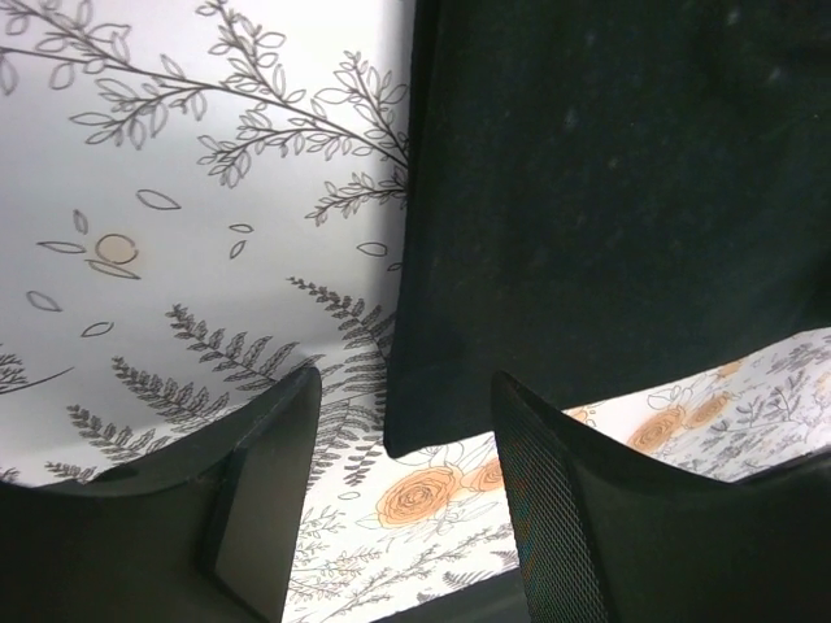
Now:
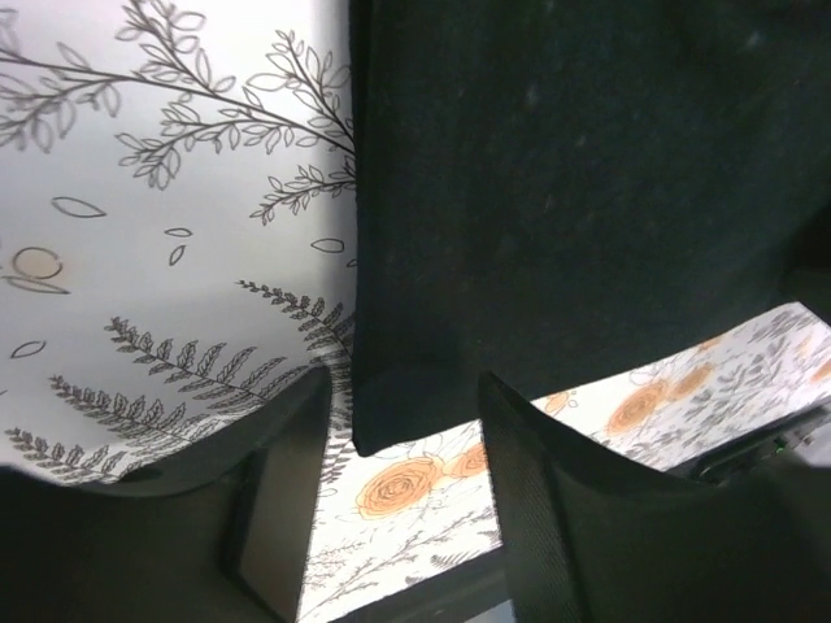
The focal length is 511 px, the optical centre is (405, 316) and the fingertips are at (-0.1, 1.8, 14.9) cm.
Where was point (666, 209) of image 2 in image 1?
[691, 231]
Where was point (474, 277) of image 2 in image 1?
[508, 286]
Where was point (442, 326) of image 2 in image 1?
[472, 332]
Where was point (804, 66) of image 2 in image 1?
[822, 101]
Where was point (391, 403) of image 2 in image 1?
[420, 406]
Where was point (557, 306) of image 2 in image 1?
[582, 321]
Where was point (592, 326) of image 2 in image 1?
[617, 341]
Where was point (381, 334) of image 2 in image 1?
[415, 336]
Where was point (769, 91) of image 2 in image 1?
[788, 123]
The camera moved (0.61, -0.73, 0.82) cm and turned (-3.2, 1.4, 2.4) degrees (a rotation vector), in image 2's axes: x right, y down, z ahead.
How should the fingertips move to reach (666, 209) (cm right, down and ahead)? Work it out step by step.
In image 1: (691, 231)
Lens distortion: small
With the camera's turn undone = (691, 231) rotated by (3.2, -1.4, -2.4) degrees = (674, 191)
Shift in y = 191 - 209 = -18 px
Pixels from centre = 191 - 316 = -125 px
Depth = (focal length * move down - pixels from centre * move ahead) / shift = (511 * (-0.73) - (-125) * 0.82) / (-18) = (-373.03 - (-102.5)) / (-18) = -270.53 / (-18) = 15.0 cm
Right of the camera = (x - centre x) * depth / focal length = (666 - 405) * 15.0 / 511 = 7.7 cm
Down from the camera = (y - centre y) * depth / focal length = (209 - 316) * 15.0 / 511 = -3.1 cm
From the fingertips = (right, down, depth) - fingertips = (7.7, -3.1, 15.0) - (-0.1, 1.8, 14.9) = (7.8, -4.9, 0.1) cm
Between the fingers? no
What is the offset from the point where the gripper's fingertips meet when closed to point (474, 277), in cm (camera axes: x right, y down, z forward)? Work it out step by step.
In image 1: (508, 286)
Lens distortion: small
With the camera's turn undone = (508, 286) rotated by (3.2, -1.4, -2.4) degrees = (494, 253)
Shift in y = 253 - 277 = -24 px
Pixels from centre = 253 - 316 = -63 px
Depth = (focal length * move down - pixels from centre * move ahead) / shift = (511 * (-0.73) - (-63) * 0.82) / (-24) = (-373.03 - (-51.66)) / (-24) = -321.37 / (-24) = 13.4 cm
Right of the camera = (x - centre x) * depth / focal length = (474 - 405) * 13.4 / 511 = 1.8 cm
Down from the camera = (y - centre y) * depth / focal length = (277 - 316) * 13.4 / 511 = -1.0 cm
From the fingertips = (right, down, depth) - fingertips = (1.8, -1.0, 13.4) - (-0.1, 1.8, 14.9) = (1.9, -2.8, -1.5) cm
Between the fingers? no
